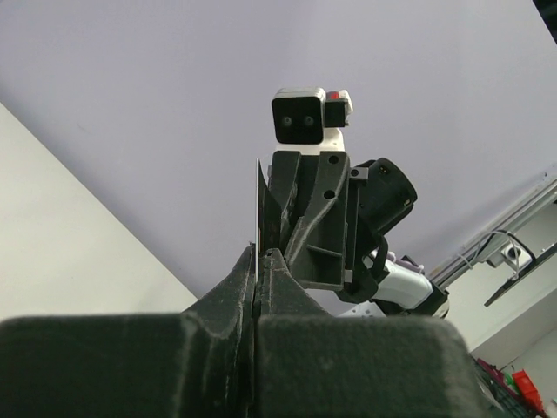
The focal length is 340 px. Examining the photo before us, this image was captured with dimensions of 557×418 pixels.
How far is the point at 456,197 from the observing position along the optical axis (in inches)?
29.82

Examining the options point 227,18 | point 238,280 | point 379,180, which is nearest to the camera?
point 238,280

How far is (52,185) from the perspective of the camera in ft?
2.020

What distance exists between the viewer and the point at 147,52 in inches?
27.08

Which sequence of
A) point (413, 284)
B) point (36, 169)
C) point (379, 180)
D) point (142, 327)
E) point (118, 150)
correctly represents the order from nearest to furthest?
1. point (142, 327)
2. point (379, 180)
3. point (413, 284)
4. point (36, 169)
5. point (118, 150)

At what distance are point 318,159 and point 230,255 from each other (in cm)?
55.8

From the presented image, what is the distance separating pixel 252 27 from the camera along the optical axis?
68.0 centimetres

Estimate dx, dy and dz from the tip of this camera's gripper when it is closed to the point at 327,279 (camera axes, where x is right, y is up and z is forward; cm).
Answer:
(3.9, -2.8, 8.9)

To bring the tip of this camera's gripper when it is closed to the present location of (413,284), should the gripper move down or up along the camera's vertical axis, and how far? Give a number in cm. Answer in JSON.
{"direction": "down", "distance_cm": 8.3}

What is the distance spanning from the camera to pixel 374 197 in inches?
12.72

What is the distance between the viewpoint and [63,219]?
57.4cm

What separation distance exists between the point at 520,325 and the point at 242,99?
104.64 inches

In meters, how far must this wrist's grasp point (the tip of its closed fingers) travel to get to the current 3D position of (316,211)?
0.081

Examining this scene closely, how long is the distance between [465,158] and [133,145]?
718mm

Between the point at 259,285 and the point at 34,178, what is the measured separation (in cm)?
65.1

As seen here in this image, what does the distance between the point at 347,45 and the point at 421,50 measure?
153 mm

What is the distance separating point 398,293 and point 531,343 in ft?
8.809

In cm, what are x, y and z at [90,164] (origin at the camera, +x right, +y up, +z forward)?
(-41.0, 10.6, 72.9)

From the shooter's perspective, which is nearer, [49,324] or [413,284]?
[49,324]

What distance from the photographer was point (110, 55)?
68.7cm

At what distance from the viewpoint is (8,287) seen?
402 mm

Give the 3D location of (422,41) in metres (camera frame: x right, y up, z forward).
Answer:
(0.288, 0.349, 0.687)

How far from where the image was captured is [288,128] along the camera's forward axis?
0.288m

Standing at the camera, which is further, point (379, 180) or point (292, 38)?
point (292, 38)

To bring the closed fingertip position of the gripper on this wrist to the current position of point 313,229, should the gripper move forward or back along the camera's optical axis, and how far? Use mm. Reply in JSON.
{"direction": "forward", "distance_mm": 81}

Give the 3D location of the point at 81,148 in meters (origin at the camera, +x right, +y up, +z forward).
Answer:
(-0.426, 0.138, 0.722)

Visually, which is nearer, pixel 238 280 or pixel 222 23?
pixel 238 280
